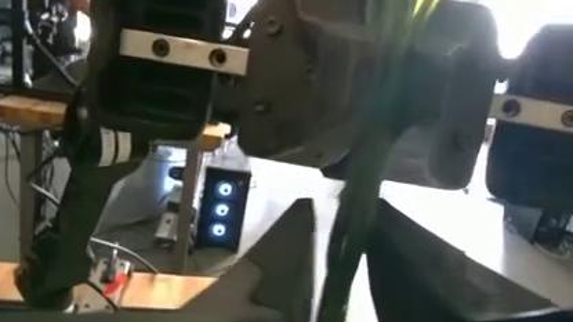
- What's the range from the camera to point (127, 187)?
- 248.6 cm
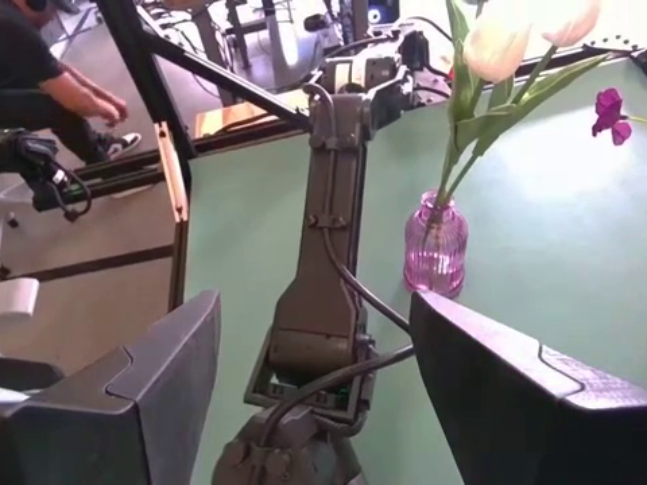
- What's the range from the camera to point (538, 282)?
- 49.8 cm
